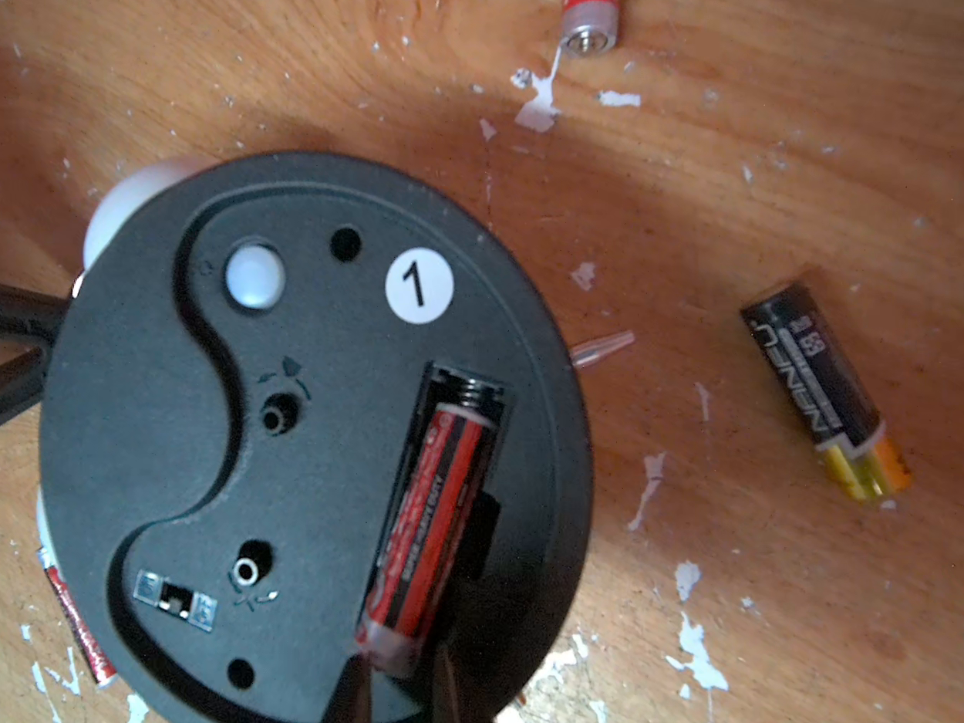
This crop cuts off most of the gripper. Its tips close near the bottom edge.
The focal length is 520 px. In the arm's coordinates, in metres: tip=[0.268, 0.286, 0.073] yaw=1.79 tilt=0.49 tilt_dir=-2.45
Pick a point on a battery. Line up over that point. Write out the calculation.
Battery: at (433, 510)
Where the gripper would land: (414, 672)
Offset right in the picture ≈ 0.003 m
Offset up in the picture ≈ 0.029 m
Picture right, in the arm's axes = (cos(yaw), sin(yaw)) = (cos(1.79), sin(1.79)) = (-0.217, 0.976)
Picture up, in the arm's axes = (-sin(yaw), cos(yaw)) = (-0.976, -0.217)
Move = offset right * picture right + offset up * picture up = 0.003 * (-0.217, 0.976) + 0.029 * (-0.976, -0.217) = (-0.029, -0.003) m
New position = tip + move = (0.268, 0.286) + (-0.029, -0.003) = (0.239, 0.283) m
Distance to move = sqrt((-0.029)^2 + (-0.003)^2) = 0.029 m
Already lined up (within 0.02 m)? 0.029 >= 0.02, so no
